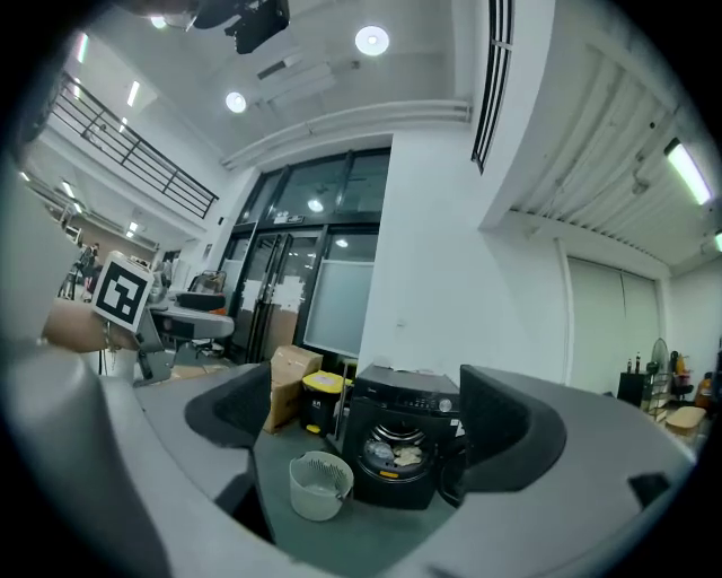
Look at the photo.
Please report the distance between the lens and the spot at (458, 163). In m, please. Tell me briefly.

Estimated at 2.03 m.

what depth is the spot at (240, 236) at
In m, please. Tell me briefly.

Estimated at 3.46 m.

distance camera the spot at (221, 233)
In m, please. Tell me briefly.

Approximately 3.27 m.

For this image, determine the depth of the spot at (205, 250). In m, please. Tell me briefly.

Somewhere near 3.25 m.

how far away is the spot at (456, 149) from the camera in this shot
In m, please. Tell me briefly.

Maybe 2.11 m.

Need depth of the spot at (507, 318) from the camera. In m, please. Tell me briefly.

1.40 m or so.

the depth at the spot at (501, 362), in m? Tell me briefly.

Depth: 1.31 m.

